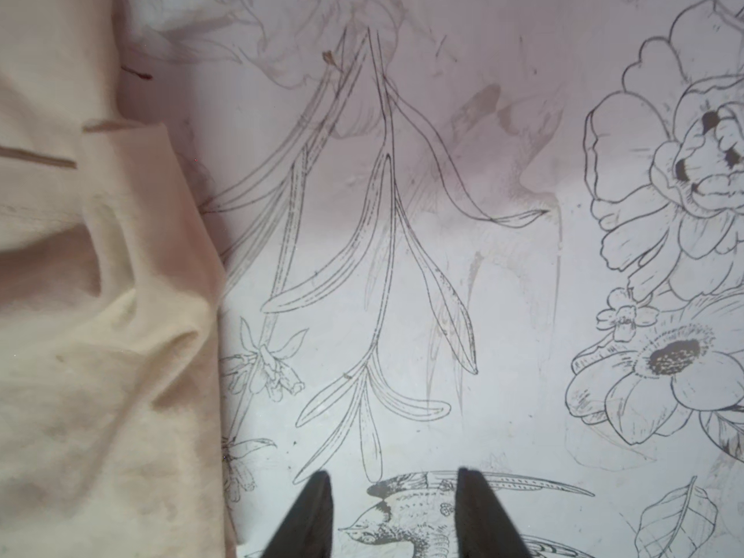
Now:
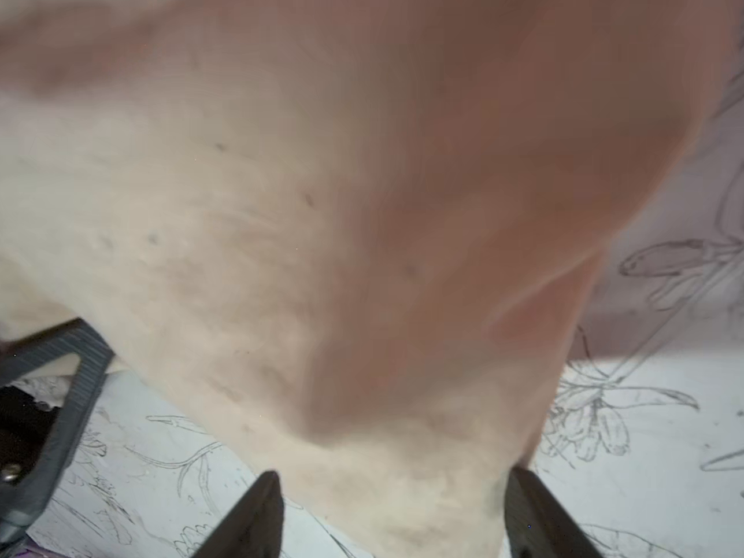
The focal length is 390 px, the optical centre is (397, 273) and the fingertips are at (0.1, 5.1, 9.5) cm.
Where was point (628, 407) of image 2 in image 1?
[244, 455]
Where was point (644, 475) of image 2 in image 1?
[270, 498]
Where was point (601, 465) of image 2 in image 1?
[245, 500]
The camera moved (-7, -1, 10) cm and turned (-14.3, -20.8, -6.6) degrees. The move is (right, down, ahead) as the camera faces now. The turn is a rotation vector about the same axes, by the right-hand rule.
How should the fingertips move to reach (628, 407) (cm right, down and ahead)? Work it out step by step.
In image 1: (244, 455)
Lens distortion: small
With the camera's turn undone = (244, 455) rotated by (14.3, 20.8, 6.6) degrees = (387, 329)
Shift in x = 387 - 628 = -241 px
Pixels from centre = 387 - 397 = -10 px
Depth = (focal length * move right - pixels from centre * move ahead) / shift = (390 * (-7) - (-10) * 10) / (-241) = (-2730 - (-100)) / (-241) = -2630 / (-241) = 10.9 cm
Right of the camera ≈ 6.5 cm
Down from the camera ≈ 3.5 cm
Offset = (right, down, depth) - fingertips = (6.5, 3.5, 10.9) - (0.1, 5.1, 9.5) = (6.4, -1.6, 1.4) cm
Between the fingers? no
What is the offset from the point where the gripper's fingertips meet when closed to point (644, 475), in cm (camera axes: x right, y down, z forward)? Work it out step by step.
In image 1: (270, 498)
Lens distortion: small
With the camera's turn undone = (270, 498) rotated by (14.3, 20.8, 6.6) degrees = (405, 368)
Shift in x = 405 - 644 = -239 px
Pixels from centre = 405 - 397 = 8 px
Depth = (focal length * move right - pixels from centre * move ahead) / shift = (390 * (-7) - 8 * 10) / (-239) = (-2730 - 80) / (-239) = -2810 / (-239) = 11.8 cm
Right of the camera ≈ 7.5 cm
Down from the camera ≈ 5.7 cm
Offset = (right, down, depth) - fingertips = (7.5, 5.7, 11.8) - (0.1, 5.1, 9.5) = (7.4, 0.6, 2.3) cm
Between the fingers? no
